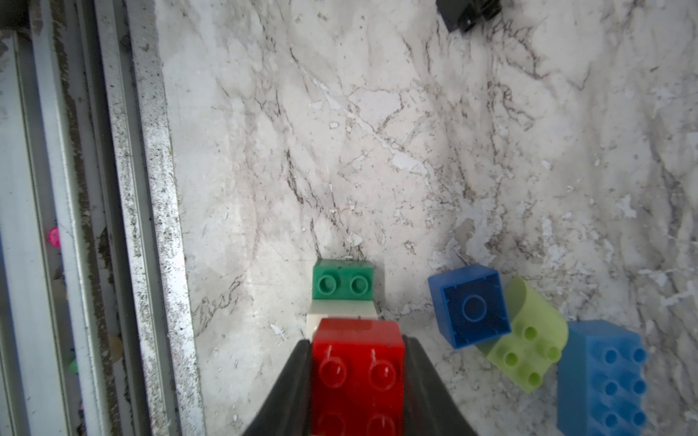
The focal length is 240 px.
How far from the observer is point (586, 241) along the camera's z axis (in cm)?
15.3

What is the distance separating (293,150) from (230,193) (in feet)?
0.145

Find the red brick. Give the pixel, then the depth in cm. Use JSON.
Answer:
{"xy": [357, 381], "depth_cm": 7.8}

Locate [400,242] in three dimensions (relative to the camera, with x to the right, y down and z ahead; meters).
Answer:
(0.030, 0.014, 0.148)

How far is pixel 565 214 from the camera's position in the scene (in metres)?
0.152

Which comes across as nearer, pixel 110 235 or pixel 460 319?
pixel 460 319

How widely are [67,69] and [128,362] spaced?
16.9 centimetres

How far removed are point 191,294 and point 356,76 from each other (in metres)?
0.155

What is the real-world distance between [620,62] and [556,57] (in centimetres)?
4.2

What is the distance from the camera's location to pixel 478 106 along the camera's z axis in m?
0.149

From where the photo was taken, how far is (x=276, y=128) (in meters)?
0.144

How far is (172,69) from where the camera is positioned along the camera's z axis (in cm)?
14.1

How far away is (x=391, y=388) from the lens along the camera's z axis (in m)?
0.078

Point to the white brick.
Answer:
(341, 313)

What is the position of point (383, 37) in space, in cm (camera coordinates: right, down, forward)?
(2.0, -10.0, 14.6)

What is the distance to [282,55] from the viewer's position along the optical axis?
144 millimetres

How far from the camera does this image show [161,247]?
160 millimetres

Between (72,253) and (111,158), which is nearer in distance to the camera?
(72,253)
